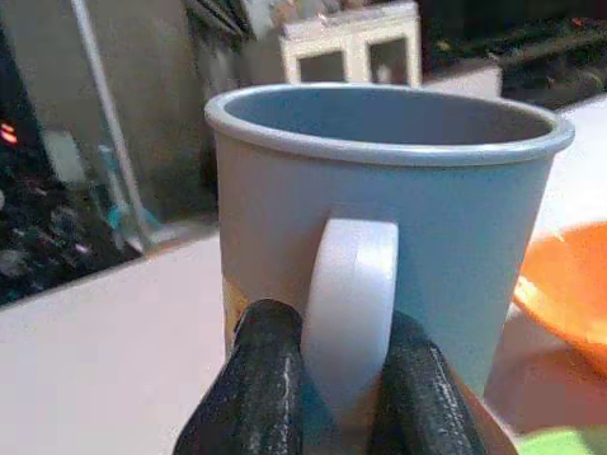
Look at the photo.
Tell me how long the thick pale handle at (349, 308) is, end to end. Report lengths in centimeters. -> 3.4 cm.
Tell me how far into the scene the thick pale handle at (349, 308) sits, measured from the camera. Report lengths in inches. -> 2.9 in.
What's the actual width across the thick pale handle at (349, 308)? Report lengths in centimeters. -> 1.2 cm.
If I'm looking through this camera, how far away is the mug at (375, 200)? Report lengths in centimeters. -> 9.0 cm.
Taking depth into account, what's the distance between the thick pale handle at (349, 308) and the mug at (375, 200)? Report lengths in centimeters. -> 2.5 cm.
